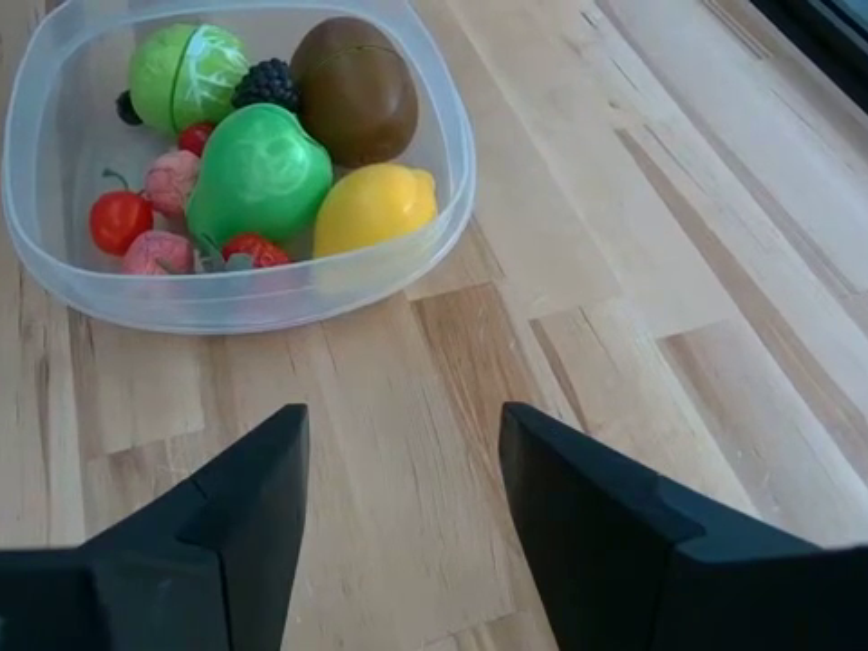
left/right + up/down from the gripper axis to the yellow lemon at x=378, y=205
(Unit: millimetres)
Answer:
left: 3 mm; up: 24 mm
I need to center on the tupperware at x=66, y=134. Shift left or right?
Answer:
left
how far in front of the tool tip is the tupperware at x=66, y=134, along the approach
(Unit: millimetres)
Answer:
193 mm
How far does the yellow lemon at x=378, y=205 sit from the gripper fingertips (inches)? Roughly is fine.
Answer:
5 in
